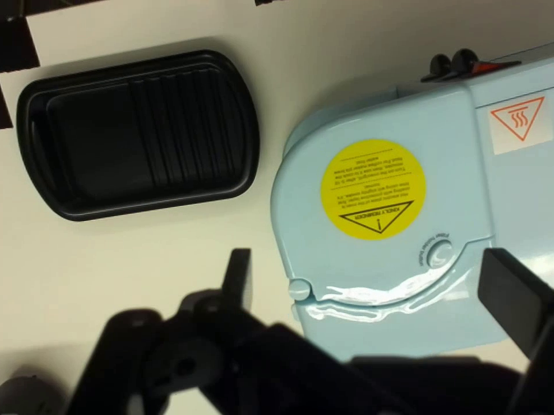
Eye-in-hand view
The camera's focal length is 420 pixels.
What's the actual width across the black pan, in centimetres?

Something like 16.1 cm.

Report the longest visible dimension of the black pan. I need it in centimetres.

Somewhere around 26.6 cm.

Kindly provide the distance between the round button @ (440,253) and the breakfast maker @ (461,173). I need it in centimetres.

I get 5.3 cm.

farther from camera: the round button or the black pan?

The black pan is the farther one.

